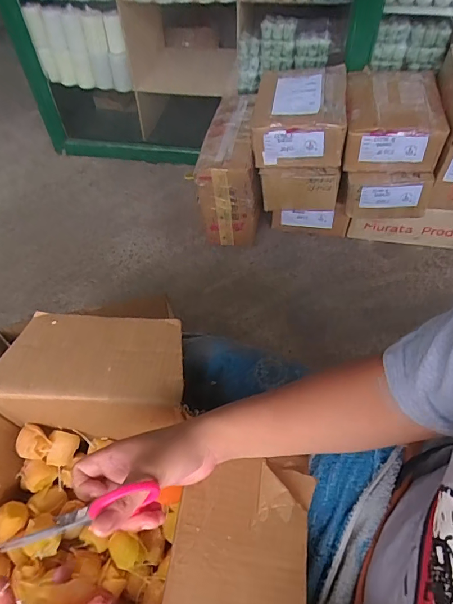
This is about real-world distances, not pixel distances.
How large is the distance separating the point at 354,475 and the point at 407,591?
11.9 cm

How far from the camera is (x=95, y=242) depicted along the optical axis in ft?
4.600

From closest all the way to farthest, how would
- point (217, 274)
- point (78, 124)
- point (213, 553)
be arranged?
point (213, 553) → point (217, 274) → point (78, 124)

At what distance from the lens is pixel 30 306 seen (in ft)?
4.184

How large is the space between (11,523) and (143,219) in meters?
1.140

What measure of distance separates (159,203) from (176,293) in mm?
375

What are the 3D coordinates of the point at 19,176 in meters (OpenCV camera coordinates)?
(-0.860, -0.523, 1.675)

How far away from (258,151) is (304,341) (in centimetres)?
56.4

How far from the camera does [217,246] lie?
1370 mm

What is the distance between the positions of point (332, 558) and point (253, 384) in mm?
184

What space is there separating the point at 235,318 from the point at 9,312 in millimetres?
709

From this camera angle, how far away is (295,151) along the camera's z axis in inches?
45.27

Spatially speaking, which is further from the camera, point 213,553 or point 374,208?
point 374,208

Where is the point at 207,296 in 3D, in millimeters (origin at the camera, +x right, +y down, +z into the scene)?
(-62, -17, 1315)

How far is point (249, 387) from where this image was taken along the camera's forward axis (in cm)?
46.3

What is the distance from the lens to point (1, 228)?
57.25 inches

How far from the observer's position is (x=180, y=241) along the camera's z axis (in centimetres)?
141.1

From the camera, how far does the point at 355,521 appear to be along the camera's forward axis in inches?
15.15

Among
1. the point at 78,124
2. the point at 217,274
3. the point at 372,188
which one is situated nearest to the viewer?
the point at 372,188

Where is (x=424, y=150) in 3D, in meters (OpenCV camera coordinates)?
(0.587, -0.450, 1.194)

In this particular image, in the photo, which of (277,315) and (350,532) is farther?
(277,315)

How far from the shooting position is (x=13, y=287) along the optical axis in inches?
51.92

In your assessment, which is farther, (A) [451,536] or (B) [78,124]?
(B) [78,124]
